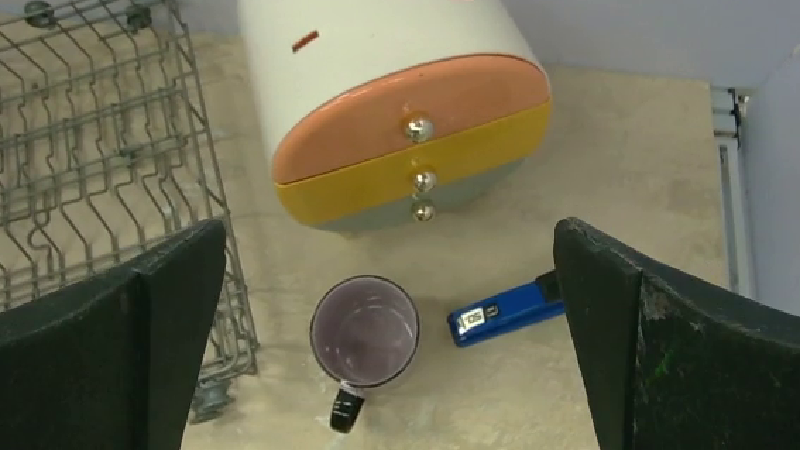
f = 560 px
Along the approach direction, how far is the mauve cup at 364,332 past the fingertips? [inches] Return JSON.
Answer: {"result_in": 4.7}
In this picture, the mauve cup at 364,332 is left of the gripper or right? Return JSON.
Answer: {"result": "left"}
